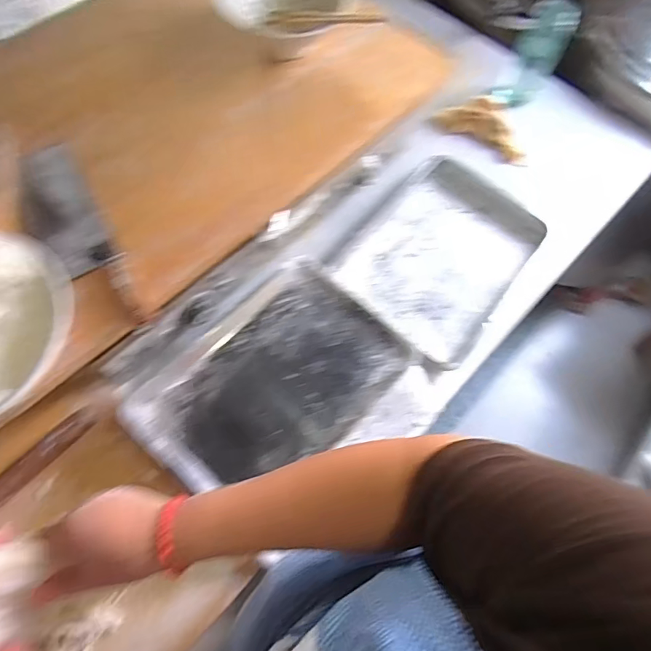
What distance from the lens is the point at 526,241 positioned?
0.851 metres

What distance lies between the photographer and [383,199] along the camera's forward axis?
0.878 meters

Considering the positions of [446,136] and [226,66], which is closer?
[226,66]

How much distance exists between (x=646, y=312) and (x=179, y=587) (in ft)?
5.437

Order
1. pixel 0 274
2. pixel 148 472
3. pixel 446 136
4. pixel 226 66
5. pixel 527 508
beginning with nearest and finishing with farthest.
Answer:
pixel 527 508, pixel 0 274, pixel 148 472, pixel 226 66, pixel 446 136

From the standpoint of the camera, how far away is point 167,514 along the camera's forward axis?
38.2 cm

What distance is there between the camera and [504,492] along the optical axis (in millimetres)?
270

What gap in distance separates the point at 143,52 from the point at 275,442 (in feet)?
2.027

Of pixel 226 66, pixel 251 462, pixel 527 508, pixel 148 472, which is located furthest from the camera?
pixel 226 66

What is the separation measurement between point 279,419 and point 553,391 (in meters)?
1.332

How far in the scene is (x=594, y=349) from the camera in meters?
1.625

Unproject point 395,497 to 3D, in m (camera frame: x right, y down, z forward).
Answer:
(0.052, 0.127, 0.340)

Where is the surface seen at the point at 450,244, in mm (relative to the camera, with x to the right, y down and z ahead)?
(234, -152, 863)

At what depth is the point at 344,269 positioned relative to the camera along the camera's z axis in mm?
811

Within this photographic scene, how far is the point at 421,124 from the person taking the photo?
1.014m

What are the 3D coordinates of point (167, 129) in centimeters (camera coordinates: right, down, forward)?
(-23.6, -29.3, 68.9)

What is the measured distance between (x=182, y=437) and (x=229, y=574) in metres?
0.186

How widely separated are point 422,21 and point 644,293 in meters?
1.137

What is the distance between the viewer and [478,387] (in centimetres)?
154.4

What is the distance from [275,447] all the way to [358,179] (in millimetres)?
509

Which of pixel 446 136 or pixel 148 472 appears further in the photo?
pixel 446 136

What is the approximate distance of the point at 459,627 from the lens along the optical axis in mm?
243

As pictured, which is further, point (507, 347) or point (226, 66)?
point (507, 347)
